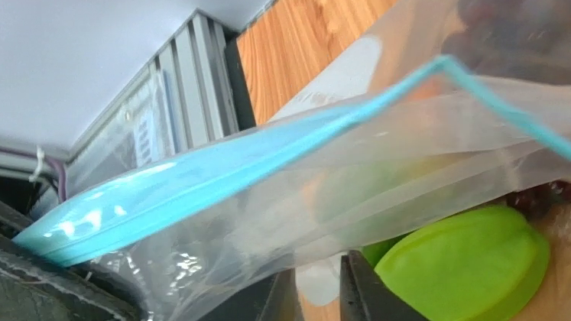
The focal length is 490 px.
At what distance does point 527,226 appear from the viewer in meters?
0.213

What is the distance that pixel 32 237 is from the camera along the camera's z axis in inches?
3.93

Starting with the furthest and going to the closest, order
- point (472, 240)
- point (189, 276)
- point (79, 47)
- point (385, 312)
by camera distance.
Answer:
point (79, 47) > point (472, 240) > point (189, 276) > point (385, 312)

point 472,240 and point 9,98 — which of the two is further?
point 9,98

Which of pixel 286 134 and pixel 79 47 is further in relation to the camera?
pixel 79 47

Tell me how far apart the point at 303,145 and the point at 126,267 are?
4.7cm

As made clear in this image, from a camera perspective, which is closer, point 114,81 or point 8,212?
point 8,212

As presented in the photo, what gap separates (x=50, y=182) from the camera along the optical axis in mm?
629

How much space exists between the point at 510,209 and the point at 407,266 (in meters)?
0.053

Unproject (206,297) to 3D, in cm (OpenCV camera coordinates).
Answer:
(-1.8, 3.1, 11.2)

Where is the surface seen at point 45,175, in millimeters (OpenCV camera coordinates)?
(-296, 20, 627)

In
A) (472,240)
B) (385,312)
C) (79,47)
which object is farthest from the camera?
(79,47)

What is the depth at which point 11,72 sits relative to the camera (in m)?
0.522

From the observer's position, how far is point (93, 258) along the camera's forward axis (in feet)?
0.336

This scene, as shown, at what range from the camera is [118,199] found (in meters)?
0.097

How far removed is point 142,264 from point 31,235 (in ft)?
0.072

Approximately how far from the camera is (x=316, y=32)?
37.4 cm

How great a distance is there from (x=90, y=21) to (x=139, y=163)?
0.142m

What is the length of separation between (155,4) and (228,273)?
1.382 ft

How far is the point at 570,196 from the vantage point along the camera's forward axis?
0.224 meters

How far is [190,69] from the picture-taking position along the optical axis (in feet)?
1.598

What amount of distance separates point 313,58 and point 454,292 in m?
0.216

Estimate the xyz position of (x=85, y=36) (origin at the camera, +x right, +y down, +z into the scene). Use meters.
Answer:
(-0.193, -0.120, 0.501)
